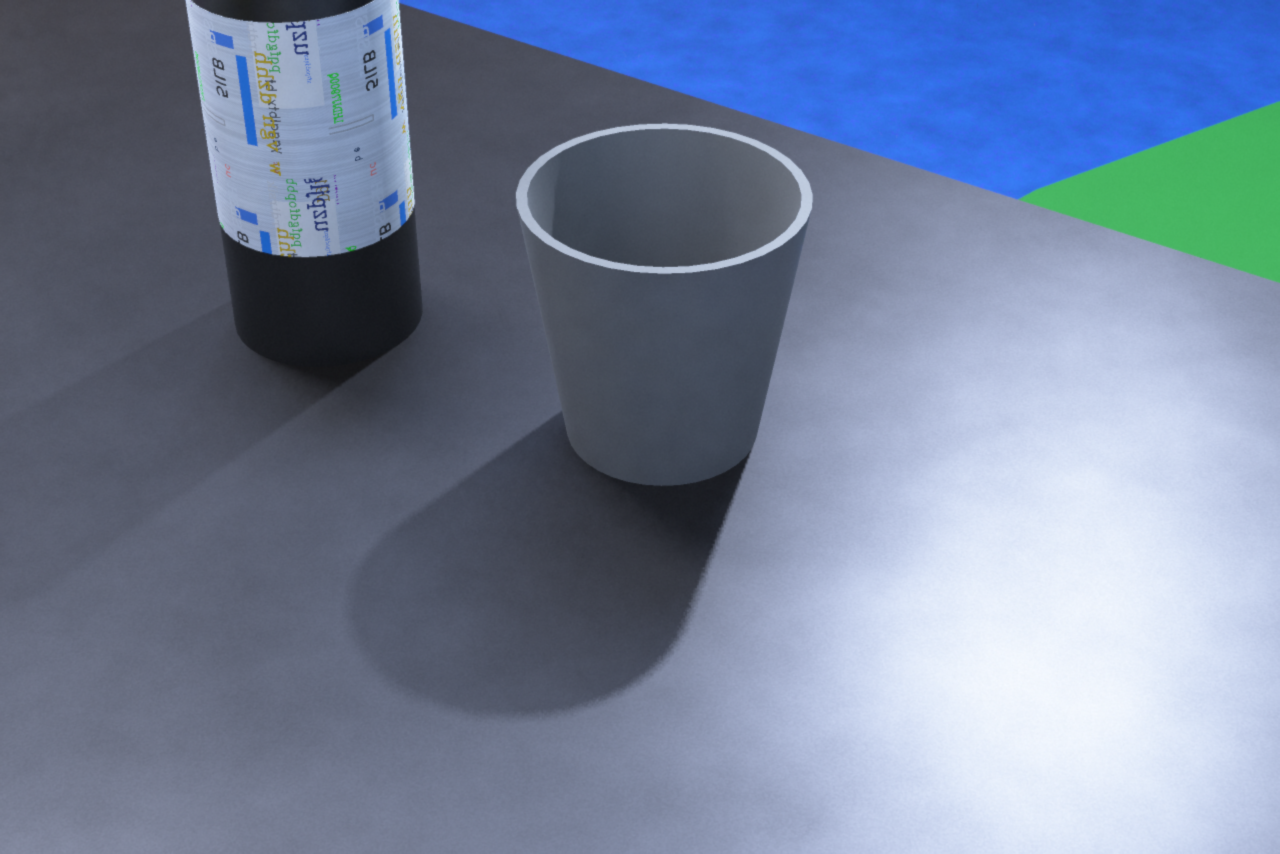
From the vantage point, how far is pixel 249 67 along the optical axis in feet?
1.770

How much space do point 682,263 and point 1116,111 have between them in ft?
6.036

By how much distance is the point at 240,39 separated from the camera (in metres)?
0.535

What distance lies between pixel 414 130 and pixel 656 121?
0.297ft

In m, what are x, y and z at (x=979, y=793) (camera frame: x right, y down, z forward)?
(0.080, 0.087, 0.459)

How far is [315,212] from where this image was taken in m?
0.566

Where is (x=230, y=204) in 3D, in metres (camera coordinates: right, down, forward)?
(-0.122, -0.066, 0.575)

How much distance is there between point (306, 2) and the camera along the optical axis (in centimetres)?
52.8

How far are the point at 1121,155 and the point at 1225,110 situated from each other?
0.182 m

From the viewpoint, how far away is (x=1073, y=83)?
2.358m

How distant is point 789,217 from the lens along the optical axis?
53.9 centimetres

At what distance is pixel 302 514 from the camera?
542mm

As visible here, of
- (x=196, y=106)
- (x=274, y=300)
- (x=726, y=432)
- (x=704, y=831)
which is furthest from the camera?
(x=196, y=106)

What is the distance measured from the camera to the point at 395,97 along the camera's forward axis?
566 millimetres

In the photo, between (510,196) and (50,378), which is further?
(510,196)

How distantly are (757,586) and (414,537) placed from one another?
0.314 ft

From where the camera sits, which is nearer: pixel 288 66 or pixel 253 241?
pixel 288 66
